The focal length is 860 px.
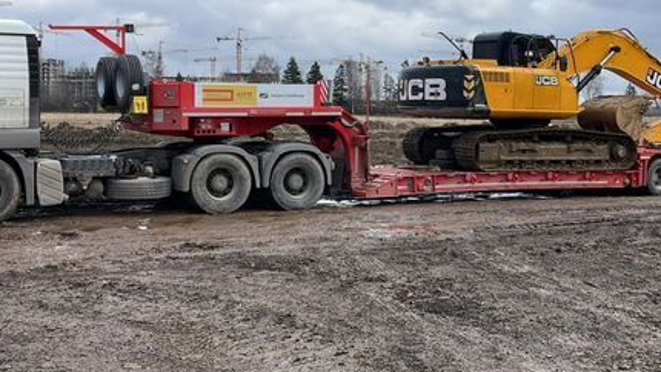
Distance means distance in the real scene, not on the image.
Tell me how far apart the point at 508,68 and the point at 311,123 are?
3857mm

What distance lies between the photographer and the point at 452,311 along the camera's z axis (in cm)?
743

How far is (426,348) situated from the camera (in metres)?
6.35

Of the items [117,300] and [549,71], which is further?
[549,71]

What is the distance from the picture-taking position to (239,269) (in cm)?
915

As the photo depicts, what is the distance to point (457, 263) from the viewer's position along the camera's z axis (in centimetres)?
954

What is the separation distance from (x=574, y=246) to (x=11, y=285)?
6507 millimetres

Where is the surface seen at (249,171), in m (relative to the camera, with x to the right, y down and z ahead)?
(-1.27, -0.23, 13.63)

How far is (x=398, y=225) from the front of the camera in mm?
12537

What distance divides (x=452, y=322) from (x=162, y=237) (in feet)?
17.5

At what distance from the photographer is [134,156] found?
43.9ft

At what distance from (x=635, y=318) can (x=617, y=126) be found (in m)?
10.7

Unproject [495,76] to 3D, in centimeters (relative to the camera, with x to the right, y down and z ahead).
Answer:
(296, -197, 1524)

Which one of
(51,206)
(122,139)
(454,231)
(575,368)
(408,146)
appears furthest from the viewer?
(122,139)

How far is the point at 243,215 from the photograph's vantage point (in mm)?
13387

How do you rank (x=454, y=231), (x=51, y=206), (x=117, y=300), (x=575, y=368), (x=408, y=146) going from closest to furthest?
(x=575, y=368) → (x=117, y=300) → (x=454, y=231) → (x=51, y=206) → (x=408, y=146)

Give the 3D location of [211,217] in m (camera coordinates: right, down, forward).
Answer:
(-1.81, 0.47, 13.23)

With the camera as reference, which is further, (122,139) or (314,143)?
(122,139)

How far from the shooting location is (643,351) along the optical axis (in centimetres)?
634

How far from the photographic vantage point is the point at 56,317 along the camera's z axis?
23.6 ft

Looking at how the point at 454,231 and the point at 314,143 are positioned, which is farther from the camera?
the point at 314,143

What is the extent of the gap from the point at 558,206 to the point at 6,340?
35.5 feet

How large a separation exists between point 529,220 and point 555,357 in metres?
7.21
